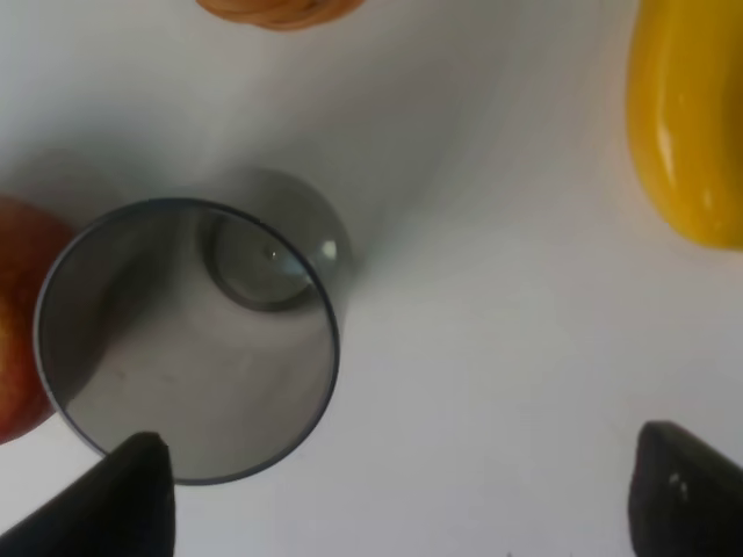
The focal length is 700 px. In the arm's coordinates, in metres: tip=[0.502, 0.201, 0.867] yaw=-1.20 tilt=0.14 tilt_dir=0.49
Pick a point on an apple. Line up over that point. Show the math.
Apple: pixel (17, 326)
Spot straight below the gripper: (391, 271)
Gap right in the picture ≈ -0.101 m
Gap up in the picture ≈ 0.001 m
Picture right, in the arm's axes = (cos(yaw), sin(yaw)) = (cos(-1.20), sin(-1.20)) = (0.362, -0.932)
Picture up, in the arm's axes = (-sin(yaw), cos(yaw)) = (0.932, 0.362)
Move = gap right · picture right + gap up · picture up = -0.101 · (0.362, -0.932) + 0.001 · (0.932, 0.362) = (-0.036, 0.094) m
Target = tip + move = (0.502, 0.201) + (-0.036, 0.094) = (0.466, 0.295) m
Distance to move = √((-0.036)² + 0.094²) = 0.101 m
Lined up before moving (within 0.02 m)? 0.101 ≥ 0.02, so no
